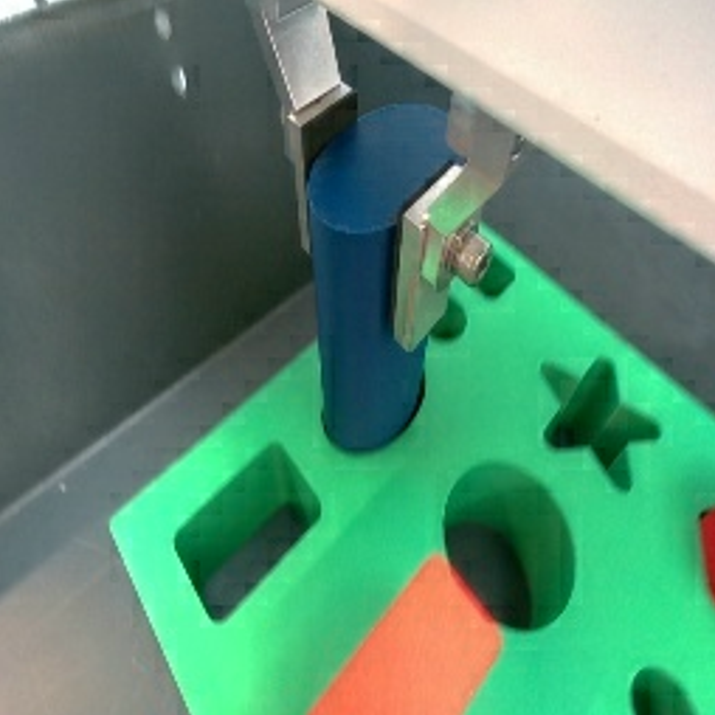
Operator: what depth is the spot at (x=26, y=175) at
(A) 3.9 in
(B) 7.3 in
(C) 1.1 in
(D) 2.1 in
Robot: B
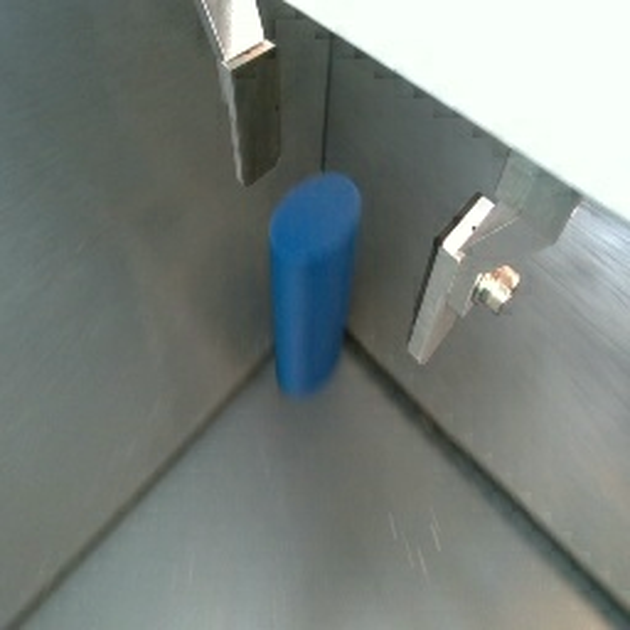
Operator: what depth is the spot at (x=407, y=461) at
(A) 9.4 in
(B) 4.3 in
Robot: A
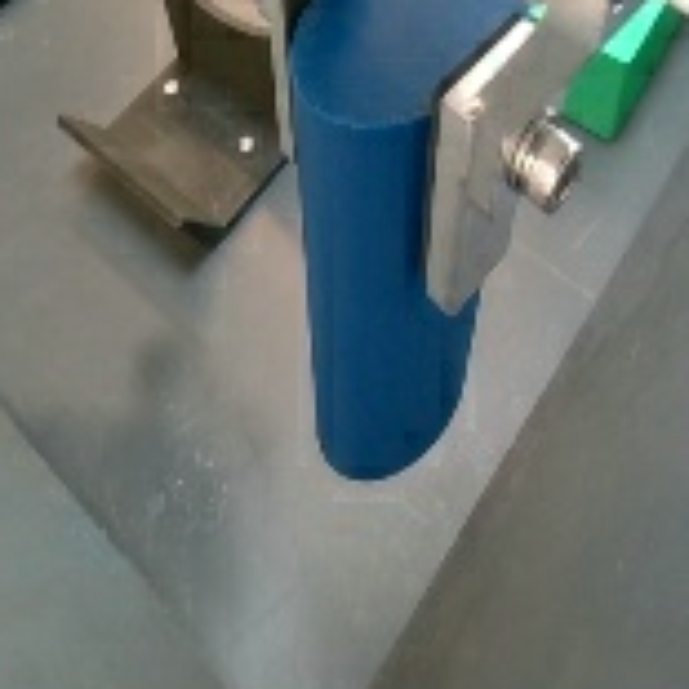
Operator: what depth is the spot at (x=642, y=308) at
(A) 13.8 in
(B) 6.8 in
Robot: A
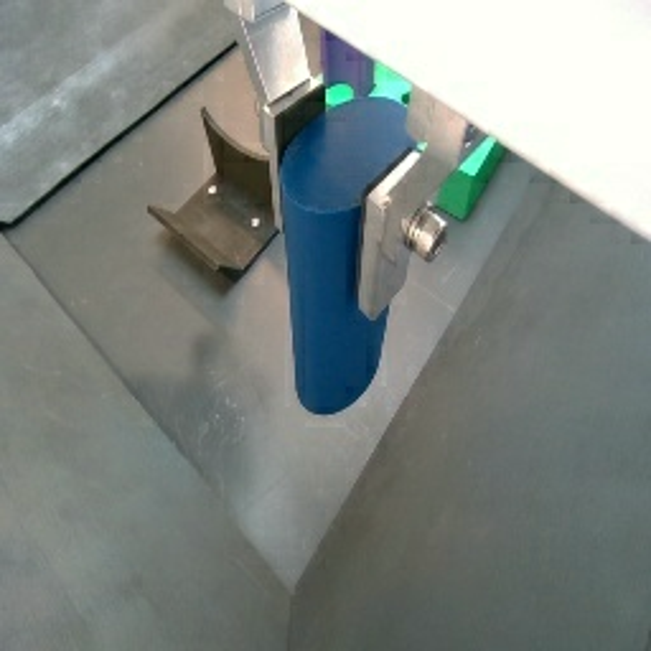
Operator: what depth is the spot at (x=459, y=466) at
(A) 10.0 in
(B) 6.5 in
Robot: A
